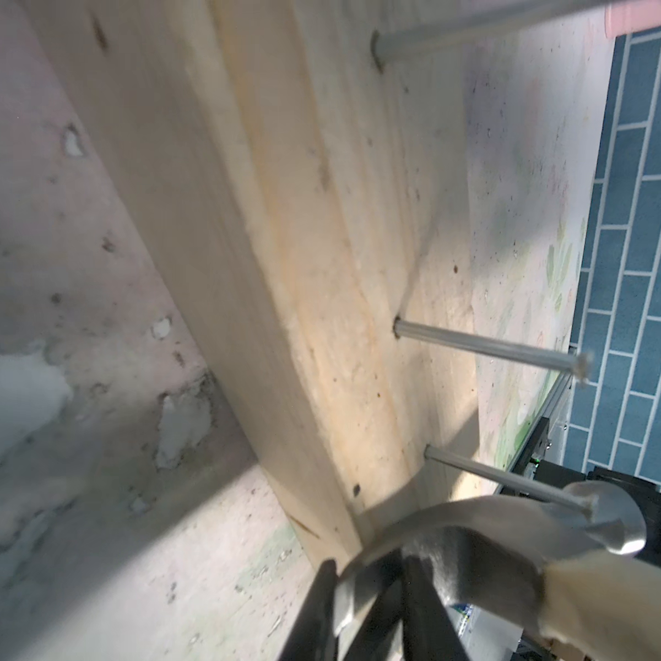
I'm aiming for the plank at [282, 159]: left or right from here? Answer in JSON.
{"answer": "left"}
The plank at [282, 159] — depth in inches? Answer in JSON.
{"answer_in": 2.3}
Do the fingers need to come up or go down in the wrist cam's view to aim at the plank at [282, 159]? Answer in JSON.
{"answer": "up"}
